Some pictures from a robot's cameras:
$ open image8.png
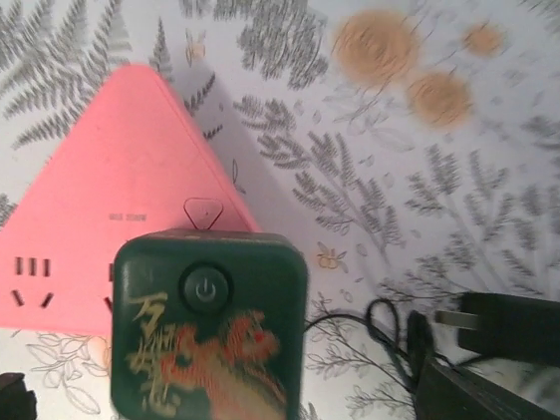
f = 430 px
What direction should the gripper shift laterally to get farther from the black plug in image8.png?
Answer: left
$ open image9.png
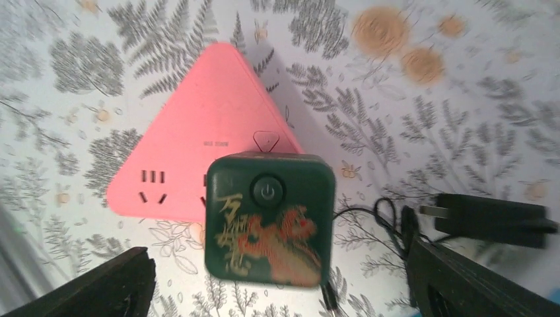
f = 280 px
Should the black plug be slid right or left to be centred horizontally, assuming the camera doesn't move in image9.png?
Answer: left
